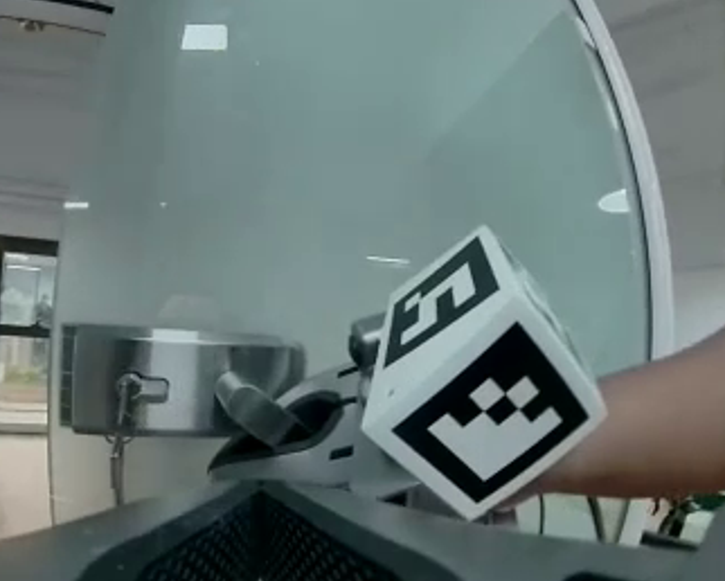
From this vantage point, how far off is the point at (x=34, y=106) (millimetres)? 1928 mm.
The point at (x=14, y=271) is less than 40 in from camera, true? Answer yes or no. No.
